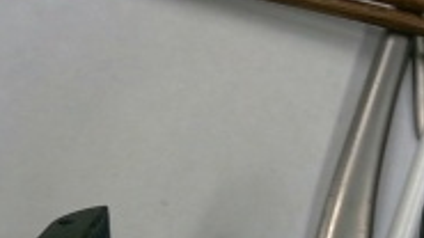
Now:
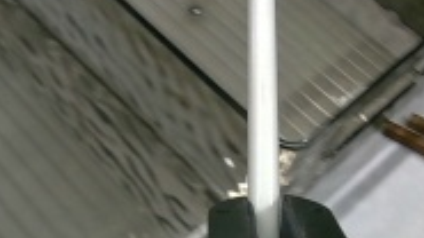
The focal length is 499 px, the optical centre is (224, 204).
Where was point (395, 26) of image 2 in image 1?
out of view
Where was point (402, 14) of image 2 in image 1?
out of view
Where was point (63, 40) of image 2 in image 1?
out of view
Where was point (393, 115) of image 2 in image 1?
out of view
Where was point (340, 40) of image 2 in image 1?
out of view
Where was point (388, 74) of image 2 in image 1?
out of view
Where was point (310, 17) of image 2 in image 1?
out of view
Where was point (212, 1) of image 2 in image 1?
out of view
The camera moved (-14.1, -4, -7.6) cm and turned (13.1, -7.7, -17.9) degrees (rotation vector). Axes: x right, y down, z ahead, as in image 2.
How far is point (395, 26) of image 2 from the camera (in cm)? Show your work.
Same point in image 1: out of view, so can't triangulate
Estimated depth ≈ 29.4 cm
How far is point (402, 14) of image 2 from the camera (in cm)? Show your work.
Same point in image 1: out of view, so can't triangulate
Estimated depth ≈ 28.5 cm
